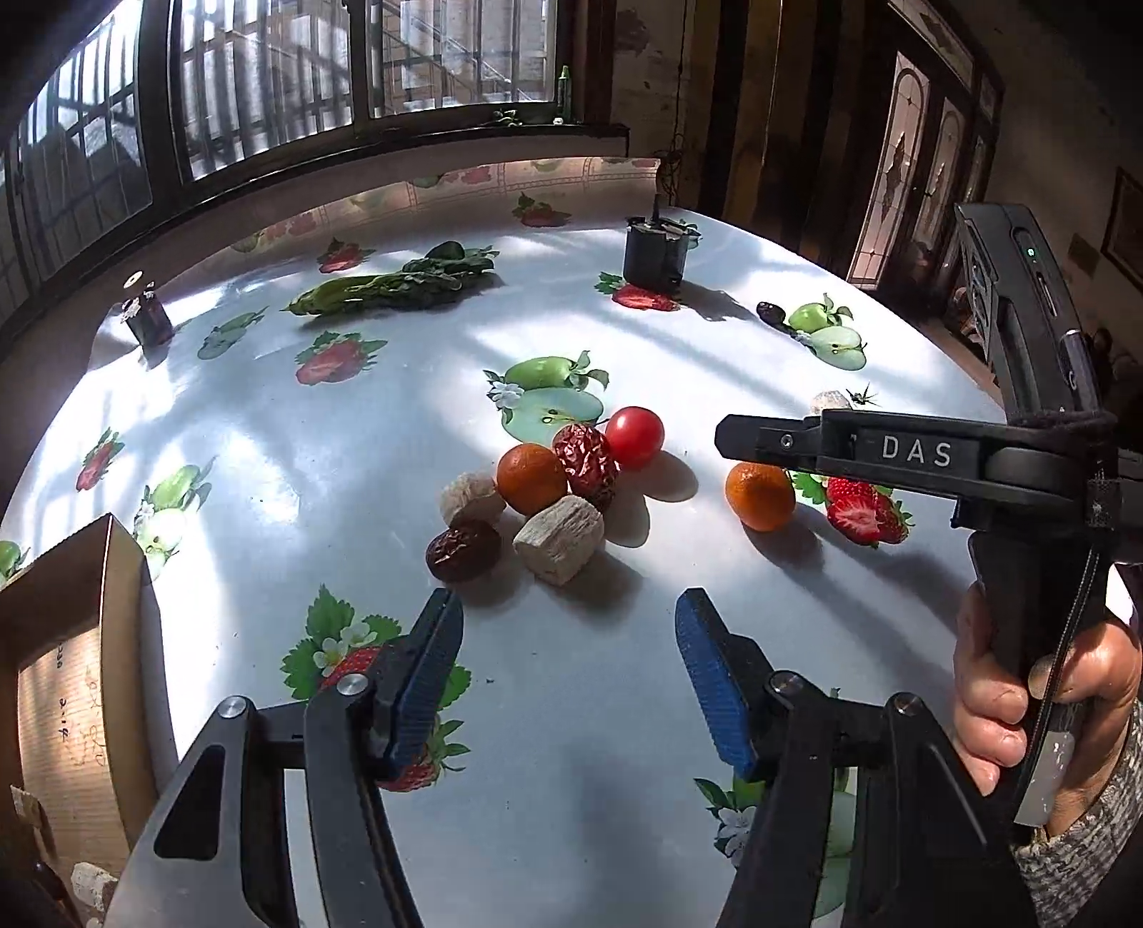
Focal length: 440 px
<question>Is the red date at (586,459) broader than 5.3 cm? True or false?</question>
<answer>false</answer>
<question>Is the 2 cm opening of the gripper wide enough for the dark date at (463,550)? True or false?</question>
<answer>false</answer>
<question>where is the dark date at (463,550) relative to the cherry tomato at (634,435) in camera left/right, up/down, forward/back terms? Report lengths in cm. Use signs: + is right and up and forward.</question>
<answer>[-7.4, -5.0, -4.0]</answer>
